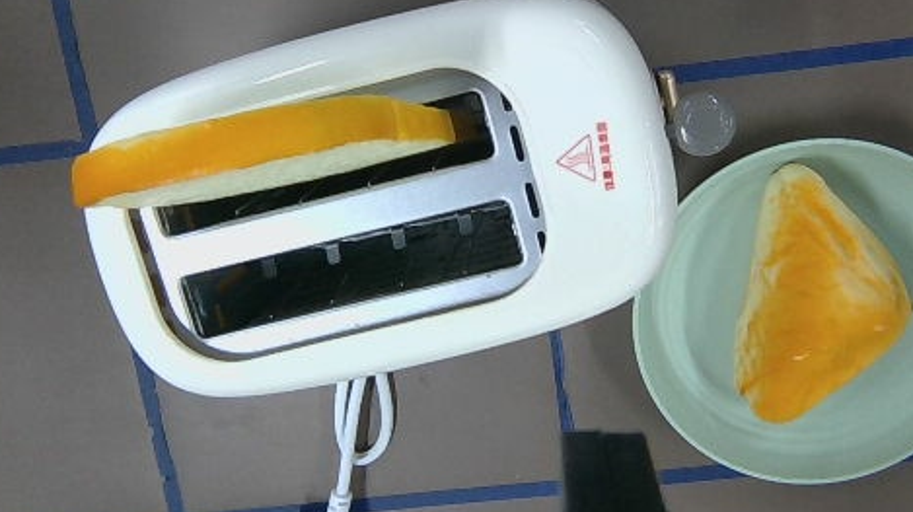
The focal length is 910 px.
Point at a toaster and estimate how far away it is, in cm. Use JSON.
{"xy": [503, 236], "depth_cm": 35.3}
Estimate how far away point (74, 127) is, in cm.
50.0
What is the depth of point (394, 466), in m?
0.541
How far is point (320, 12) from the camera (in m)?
0.481
